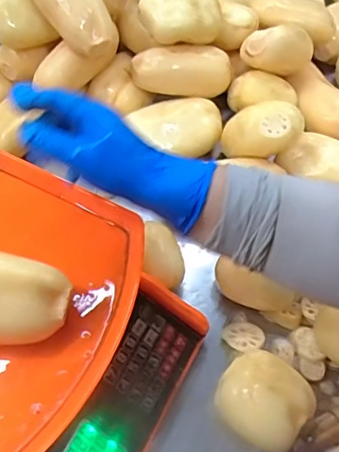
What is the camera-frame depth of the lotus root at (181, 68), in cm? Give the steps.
Edge pixels: (131, 68), (231, 73)
Physical span across the line of sight ~ 12.8 cm
Span in pixels = sqrt((231 - 131)**2 + (73 - 68)**2) = 100 px
Focal length ~ 490 px
Distance from the camera = focal length * physical span / span in pixels = 490 * 12.8 / 100 = 62.7 cm
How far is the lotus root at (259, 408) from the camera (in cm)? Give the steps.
Edge pixels: (222, 373), (300, 429)
Physical span across the line of sight ~ 9.0 cm
Span in pixels = sqrt((300 - 222)**2 + (429 - 373)**2) = 96 px
Distance from the camera = focal length * physical span / span in pixels = 490 * 9.0 / 96 = 45.9 cm
